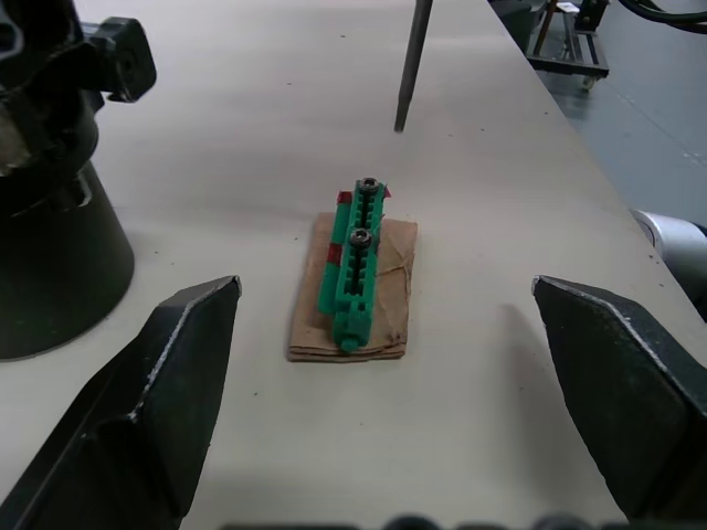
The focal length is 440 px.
[request] Is it the case that the tan-and-green block @ (x=359, y=272) lies farther from the camera than the spot at pixel (x=324, y=463)? Answer in JSON.
[reply] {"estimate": true}
[request] Tell me the distance from the viewpoint to the spot at pixel (x=304, y=484). Report lengths in cm. Answer in JSON.
[reply] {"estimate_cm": 8.2}
[request] i need the depth for the spot at pixel (x=292, y=231)
Report lengths in cm. Answer in JSON.
[reply] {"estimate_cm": 13.2}
